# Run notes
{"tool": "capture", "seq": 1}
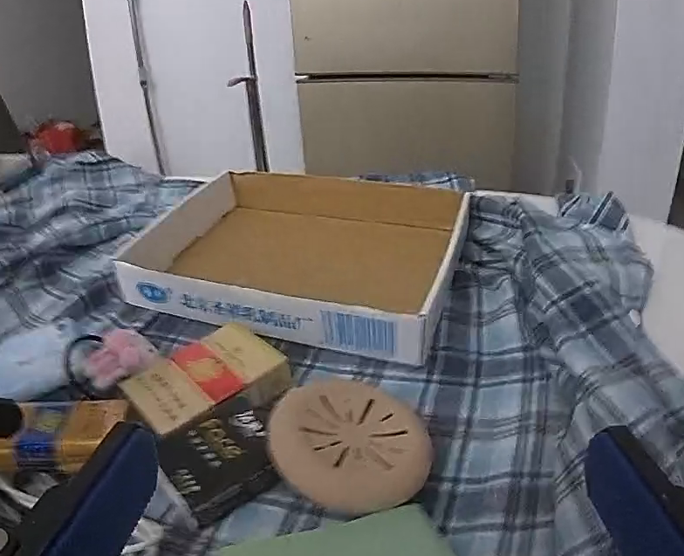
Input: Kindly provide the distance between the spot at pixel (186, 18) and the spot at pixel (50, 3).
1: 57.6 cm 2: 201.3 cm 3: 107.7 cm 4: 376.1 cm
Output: 2
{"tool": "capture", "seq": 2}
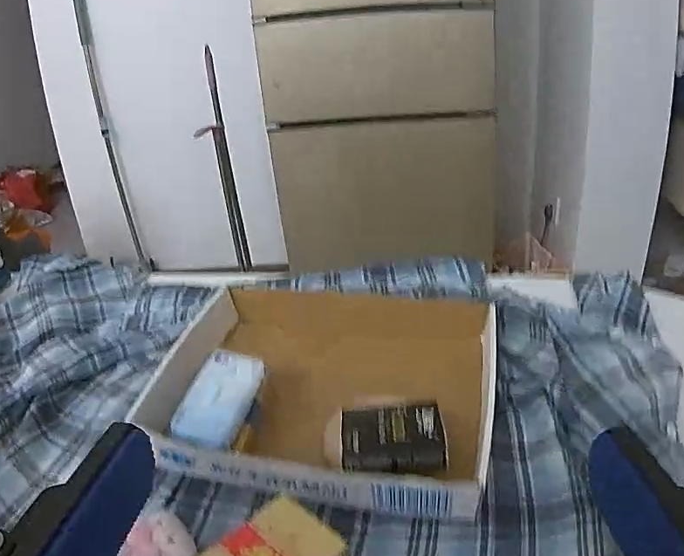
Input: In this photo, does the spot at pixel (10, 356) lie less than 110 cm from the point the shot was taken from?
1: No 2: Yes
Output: 2
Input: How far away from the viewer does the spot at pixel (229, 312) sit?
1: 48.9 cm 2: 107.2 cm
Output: 1
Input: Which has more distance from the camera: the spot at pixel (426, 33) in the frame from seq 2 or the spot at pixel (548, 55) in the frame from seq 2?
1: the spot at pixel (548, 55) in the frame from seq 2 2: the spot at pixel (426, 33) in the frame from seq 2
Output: 1
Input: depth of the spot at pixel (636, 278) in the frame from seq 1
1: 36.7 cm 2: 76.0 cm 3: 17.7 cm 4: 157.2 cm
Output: 1
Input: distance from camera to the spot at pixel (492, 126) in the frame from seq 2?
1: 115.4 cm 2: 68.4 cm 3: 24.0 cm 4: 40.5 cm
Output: 1
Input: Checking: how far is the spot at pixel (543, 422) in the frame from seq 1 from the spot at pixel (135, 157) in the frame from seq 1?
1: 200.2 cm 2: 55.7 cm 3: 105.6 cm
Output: 1
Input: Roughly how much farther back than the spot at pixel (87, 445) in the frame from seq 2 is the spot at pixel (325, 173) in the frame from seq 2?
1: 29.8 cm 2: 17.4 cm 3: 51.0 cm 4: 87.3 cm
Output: 4
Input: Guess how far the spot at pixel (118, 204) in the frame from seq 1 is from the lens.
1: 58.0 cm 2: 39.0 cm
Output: 1
